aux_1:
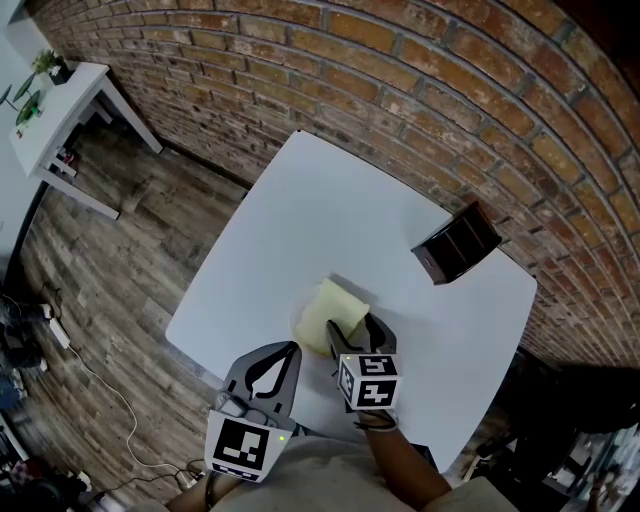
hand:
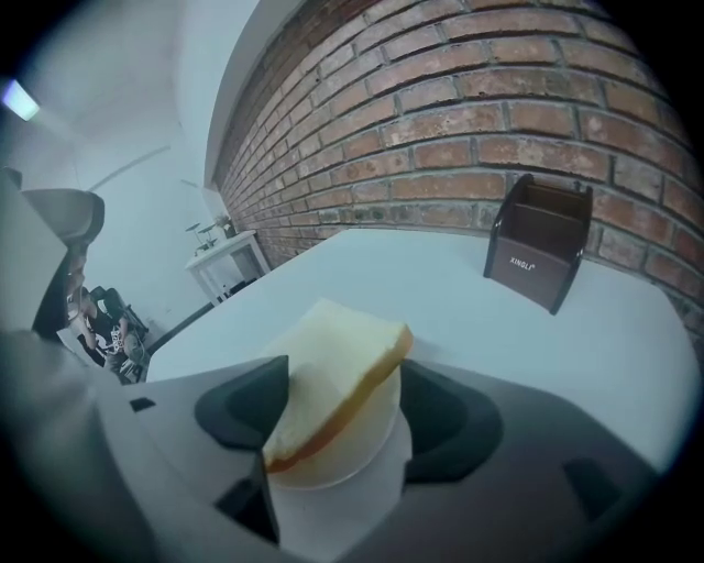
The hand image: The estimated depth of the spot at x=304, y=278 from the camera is 30.0 cm.
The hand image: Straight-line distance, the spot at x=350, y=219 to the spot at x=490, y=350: 46.0 cm.
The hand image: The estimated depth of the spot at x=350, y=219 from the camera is 48.2 cm.
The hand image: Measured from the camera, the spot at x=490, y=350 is 11.0 cm away.
